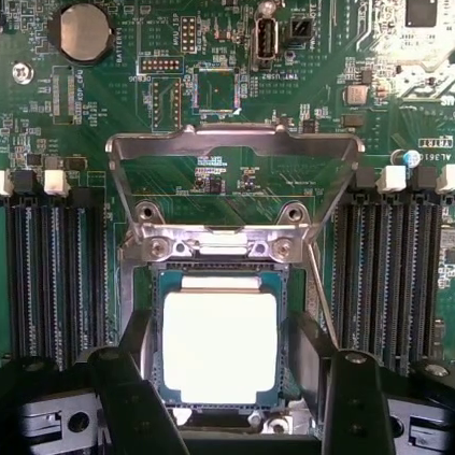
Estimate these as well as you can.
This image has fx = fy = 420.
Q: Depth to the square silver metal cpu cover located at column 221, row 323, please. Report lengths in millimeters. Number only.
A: 155
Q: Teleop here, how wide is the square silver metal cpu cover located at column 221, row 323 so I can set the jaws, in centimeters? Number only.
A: 4.2
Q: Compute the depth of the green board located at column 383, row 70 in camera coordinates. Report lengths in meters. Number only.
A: 0.153
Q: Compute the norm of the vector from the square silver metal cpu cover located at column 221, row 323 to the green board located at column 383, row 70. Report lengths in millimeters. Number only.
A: 110
